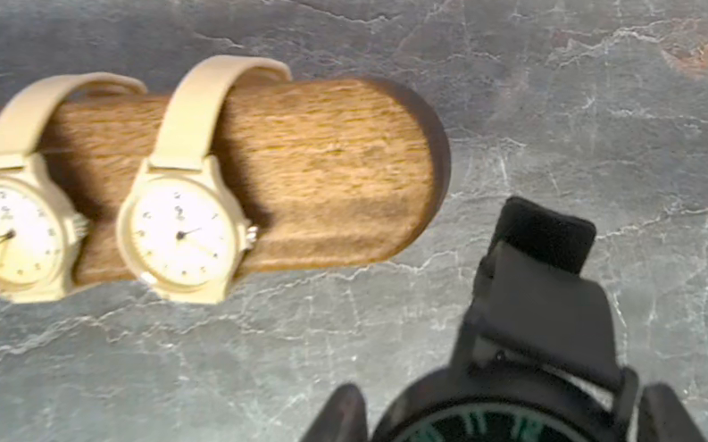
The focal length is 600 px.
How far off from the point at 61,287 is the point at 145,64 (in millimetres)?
124

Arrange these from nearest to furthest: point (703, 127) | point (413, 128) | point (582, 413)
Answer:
point (582, 413) < point (413, 128) < point (703, 127)

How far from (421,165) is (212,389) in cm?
14.3

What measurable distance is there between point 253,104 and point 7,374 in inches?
7.06

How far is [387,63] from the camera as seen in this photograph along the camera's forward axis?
25.2 centimetres

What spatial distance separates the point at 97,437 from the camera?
0.916 feet

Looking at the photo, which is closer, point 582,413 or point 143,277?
point 582,413

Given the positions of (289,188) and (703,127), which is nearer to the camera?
(289,188)

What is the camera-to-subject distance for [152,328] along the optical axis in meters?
0.275

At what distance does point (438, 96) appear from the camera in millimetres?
245

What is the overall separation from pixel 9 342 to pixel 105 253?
127mm

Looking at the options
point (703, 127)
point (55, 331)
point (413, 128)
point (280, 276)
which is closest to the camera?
point (413, 128)

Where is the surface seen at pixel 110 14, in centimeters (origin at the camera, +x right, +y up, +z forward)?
(-10.8, 8.9, 29.3)

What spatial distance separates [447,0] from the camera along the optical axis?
24.5 centimetres

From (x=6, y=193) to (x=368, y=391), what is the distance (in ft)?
0.436

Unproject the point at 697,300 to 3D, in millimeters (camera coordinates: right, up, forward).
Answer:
(127, -29, 211)

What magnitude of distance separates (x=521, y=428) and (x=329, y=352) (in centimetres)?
17.6

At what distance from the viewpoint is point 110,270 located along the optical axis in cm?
19.2

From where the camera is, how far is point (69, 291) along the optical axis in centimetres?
19.6

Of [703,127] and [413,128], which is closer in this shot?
[413,128]

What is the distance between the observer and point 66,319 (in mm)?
287

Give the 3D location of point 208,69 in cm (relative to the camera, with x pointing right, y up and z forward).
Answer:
(-4.0, 4.1, 17.8)

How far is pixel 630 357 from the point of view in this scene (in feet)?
0.716
